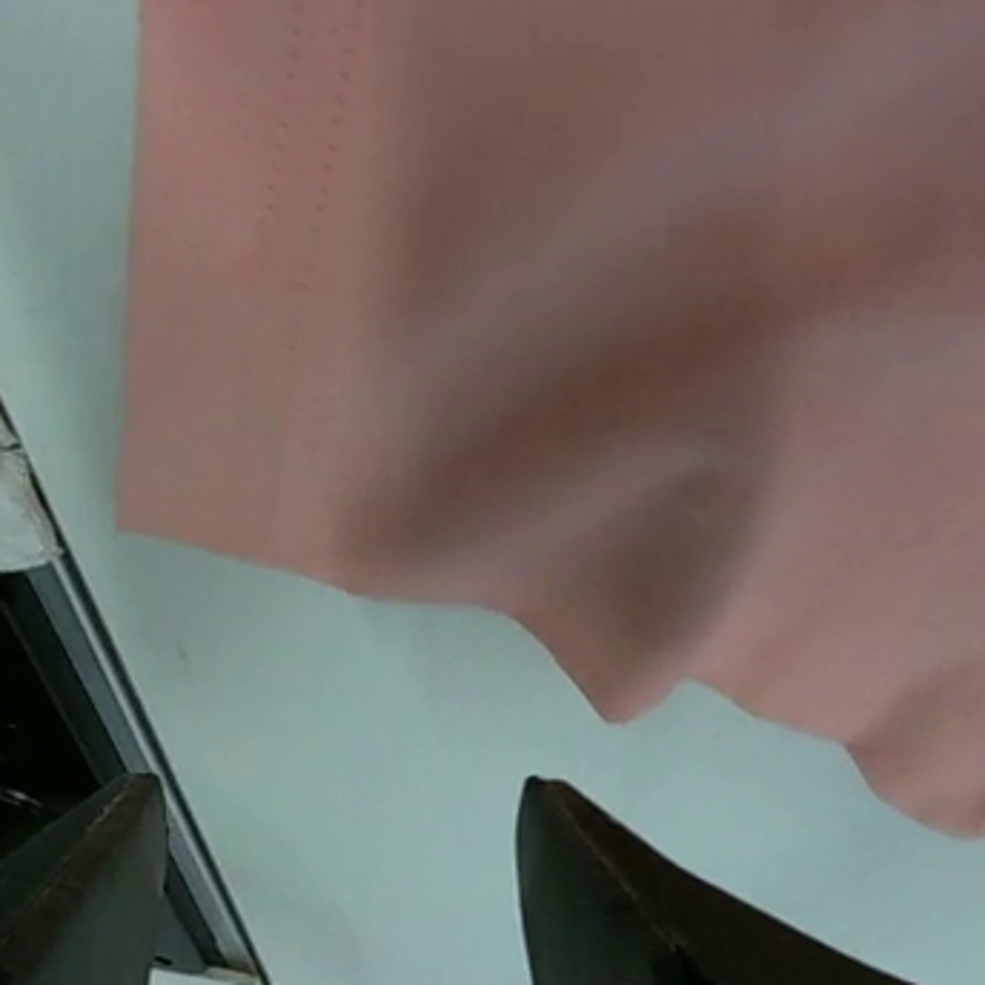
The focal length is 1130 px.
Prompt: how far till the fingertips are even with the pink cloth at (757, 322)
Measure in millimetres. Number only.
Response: 39

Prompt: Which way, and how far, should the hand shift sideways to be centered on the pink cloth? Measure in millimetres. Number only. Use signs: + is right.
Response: 52

